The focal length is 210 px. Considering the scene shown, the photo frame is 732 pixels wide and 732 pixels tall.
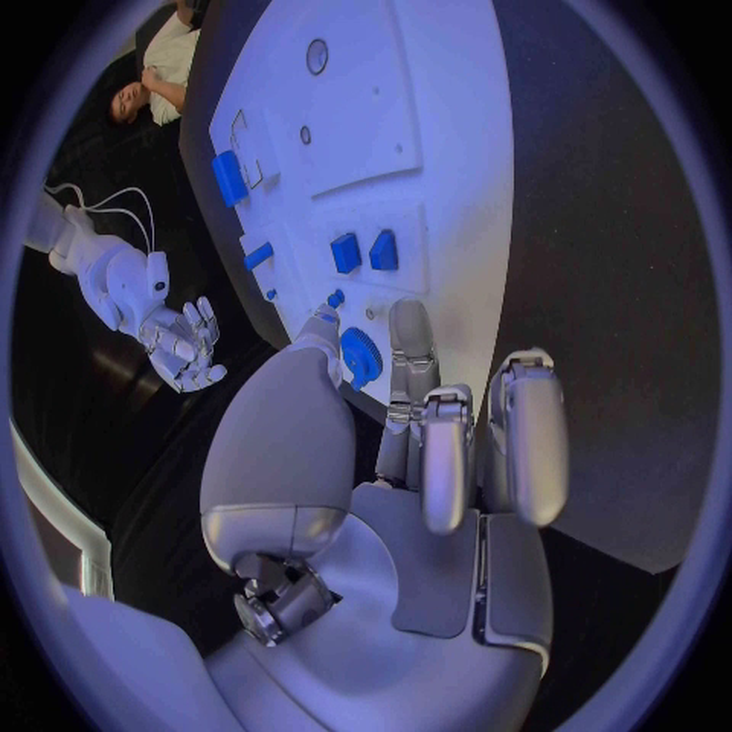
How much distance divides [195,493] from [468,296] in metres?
1.07

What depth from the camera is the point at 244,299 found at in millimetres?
558

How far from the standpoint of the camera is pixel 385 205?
12.1cm

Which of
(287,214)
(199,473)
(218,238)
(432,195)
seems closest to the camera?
(432,195)

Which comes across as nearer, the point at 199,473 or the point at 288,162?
the point at 288,162

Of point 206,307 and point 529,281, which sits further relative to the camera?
point 206,307

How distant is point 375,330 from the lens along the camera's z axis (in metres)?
0.21

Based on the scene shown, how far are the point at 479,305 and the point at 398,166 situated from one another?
0.09 meters

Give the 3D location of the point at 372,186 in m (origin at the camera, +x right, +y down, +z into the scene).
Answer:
(0.003, -0.099, 0.122)

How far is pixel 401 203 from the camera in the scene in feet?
0.37

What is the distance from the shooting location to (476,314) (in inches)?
5.05

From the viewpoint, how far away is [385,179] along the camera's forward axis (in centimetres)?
11.4

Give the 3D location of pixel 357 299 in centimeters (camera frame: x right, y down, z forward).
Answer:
(-1.1, -5.3, 20.3)

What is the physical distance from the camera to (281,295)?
0.977 feet

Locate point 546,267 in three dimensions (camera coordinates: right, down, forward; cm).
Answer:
(9.7, -4.2, 8.2)

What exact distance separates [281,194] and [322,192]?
72 millimetres

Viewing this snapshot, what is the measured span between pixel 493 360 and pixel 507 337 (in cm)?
2.1

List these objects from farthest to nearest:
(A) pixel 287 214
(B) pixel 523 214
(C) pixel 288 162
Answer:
(A) pixel 287 214 > (C) pixel 288 162 > (B) pixel 523 214

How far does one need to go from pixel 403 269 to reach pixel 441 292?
3.0 cm

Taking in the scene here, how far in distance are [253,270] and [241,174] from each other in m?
0.15

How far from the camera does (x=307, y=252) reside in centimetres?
21.1

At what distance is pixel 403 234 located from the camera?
12.3 centimetres

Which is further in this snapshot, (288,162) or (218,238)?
(218,238)
